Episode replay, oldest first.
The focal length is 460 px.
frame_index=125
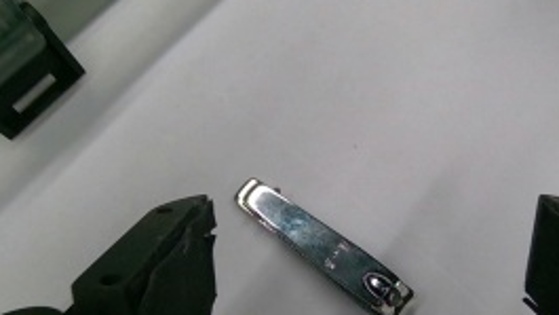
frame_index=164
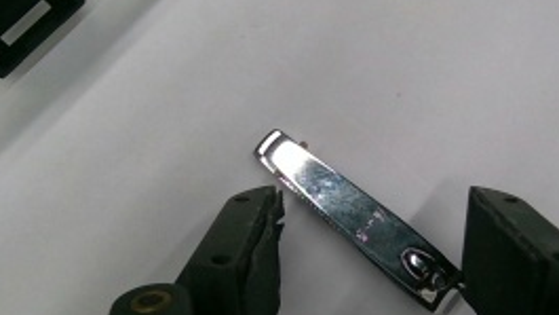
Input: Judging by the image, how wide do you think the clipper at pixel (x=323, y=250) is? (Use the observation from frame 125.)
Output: 1.2 centimetres
